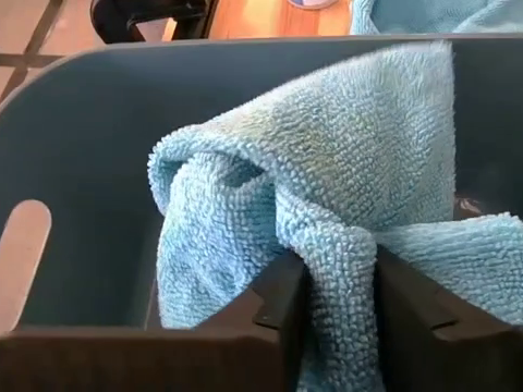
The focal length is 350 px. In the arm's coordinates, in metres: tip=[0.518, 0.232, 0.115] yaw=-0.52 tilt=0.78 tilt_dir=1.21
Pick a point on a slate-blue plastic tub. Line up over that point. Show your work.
Slate-blue plastic tub: at (53, 142)
Where the gripper would land: (338, 260)
Error right in the image ≈ -0.133 m
Error up in the image ≈ 0.066 m
Image right, in the arm's axes = (cos(yaw), sin(yaw)) = (cos(-0.52), sin(-0.52)) = (0.868, -0.497)
Image up, in the arm's axes = (-sin(yaw), cos(yaw)) = (0.497, 0.868)
Move = error right * image right + error up * image up = -0.133 * (0.868, -0.497) + 0.066 * (0.497, 0.868) = (-0.083, 0.123) m
Target = tip + move = (0.518, 0.232) + (-0.083, 0.123) = (0.435, 0.355) m
Length of the move = sqrt((-0.083)^2 + 0.123^2) = 0.148 m
Lined up before the move (within 0.02 m)? 0.148 >= 0.02, so no
